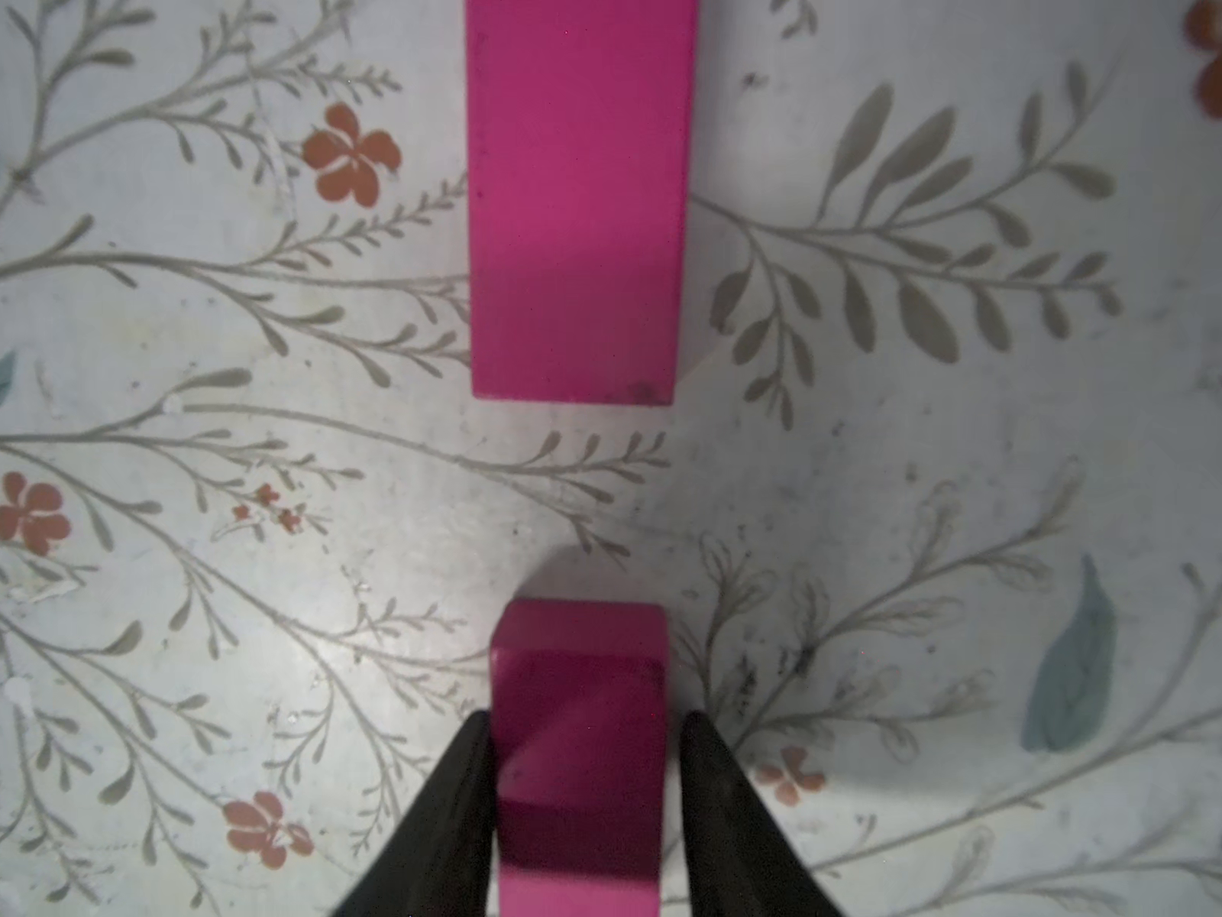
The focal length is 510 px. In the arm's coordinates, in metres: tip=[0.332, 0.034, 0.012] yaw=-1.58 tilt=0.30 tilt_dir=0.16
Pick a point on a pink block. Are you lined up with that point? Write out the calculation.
Pink block: pixel (577, 68)
Going straight down, the gripper lands at: (595, 743)
Offset right in the image ~ -0.002 m
Offset up in the image ~ 0.098 m
Image right, in the arm's axes = (cos(yaw), sin(yaw)) = (cos(-1.58), sin(-1.58)) = (-0.009, -1.000)
Image up, in the arm's axes = (-sin(yaw), cos(yaw)) = (1.000, -0.009)
Move = offset right * image right + offset up * image up = -0.002 * (-0.009, -1.000) + 0.098 * (1.000, -0.009) = (0.098, 0.001) m
Goal = tip + move = (0.332, 0.034) + (0.098, 0.001) = (0.430, 0.035) m
Length of the move = sqrt(0.098**2 + 0.001**2) = 0.098 m
Lined up (within 0.02 m)? 0.098 >= 0.02, so no
